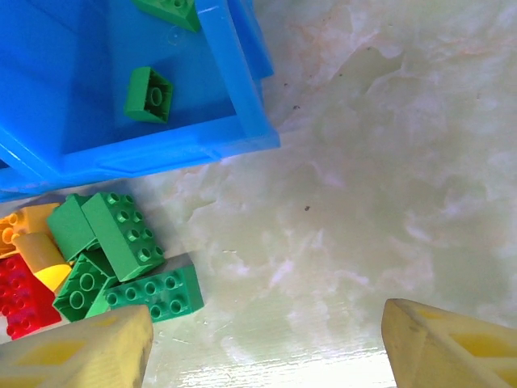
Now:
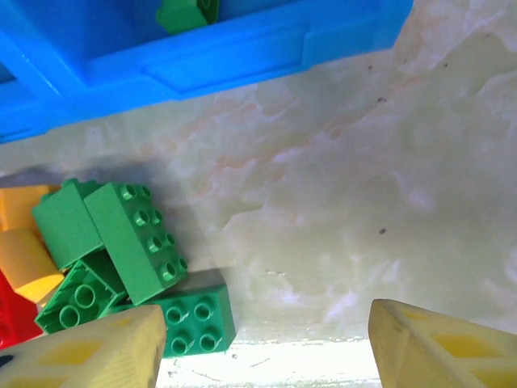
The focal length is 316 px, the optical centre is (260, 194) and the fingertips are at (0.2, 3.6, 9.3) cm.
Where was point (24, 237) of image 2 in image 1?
[41, 239]
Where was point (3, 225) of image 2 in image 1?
[26, 230]
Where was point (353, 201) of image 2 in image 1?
[282, 188]
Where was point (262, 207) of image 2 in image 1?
[215, 201]
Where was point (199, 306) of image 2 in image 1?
[168, 278]
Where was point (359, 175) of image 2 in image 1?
[285, 167]
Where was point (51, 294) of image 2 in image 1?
[63, 283]
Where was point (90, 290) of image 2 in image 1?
[90, 277]
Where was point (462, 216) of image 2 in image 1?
[366, 188]
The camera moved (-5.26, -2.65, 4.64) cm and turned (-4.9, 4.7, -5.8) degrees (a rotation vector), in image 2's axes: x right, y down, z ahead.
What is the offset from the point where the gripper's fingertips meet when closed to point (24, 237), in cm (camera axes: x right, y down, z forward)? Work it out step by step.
Match in image 1: (41, 239)
Lens distortion: small
Corrected for the turn = (41, 239) rotated by (4.9, -4.7, 5.8) degrees = (-1, 189)
Disparity in y = 189 - 237 = -48 px
Pixels from centre = 189 - 194 = -5 px
Depth = (focal length · move down - pixels from centre · move ahead) / disparity = (316 · (-2.65) - (-5) · 4.64) / (-48) = (-837.4 - (-23.2)) / (-48) = -814.2 / (-48) = 17.0 cm
Right of the camera ≈ -12.9 cm
Down from the camera ≈ 2.3 cm
Offset = (right, down, depth) - fingertips = (-12.9, 2.3, 17.0) - (0.2, 3.6, 9.3) = (-13.1, -1.3, 7.7) cm
If I closed now, would that point be between the fingertips? no
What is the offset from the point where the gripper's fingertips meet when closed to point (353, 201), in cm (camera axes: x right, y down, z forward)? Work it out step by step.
Match in image 1: (282, 188)
Lens distortion: small
Corrected for the turn = (282, 188) rotated by (4.9, -4.7, 5.8) degrees = (258, 162)
Disparity in x = 258 - 353 = -95 px
Pixels from centre = 258 - 260 = -2 px
Depth = (focal length · move right - pixels from centre · move ahead) / disparity = (316 · (-5.26) - (-2) · 4.64) / (-95) = (-1662.16 - (-9.28)) / (-95) = -1652.88 / (-95) = 17.4 cm
Right of the camera = (x - centre x) · depth / focal length = (353 - 260) · 17.4 / 316 = 5.1 cm
Down from the camera = (y - centre y) · depth / focal length = (201 - 194) · 17.4 / 316 = 0.4 cm
Offset = (right, down, depth) - fingertips = (5.1, 0.4, 17.4) - (0.2, 3.6, 9.3) = (4.9, -3.2, 8.1) cm
If I closed now, would that point be between the fingertips? no
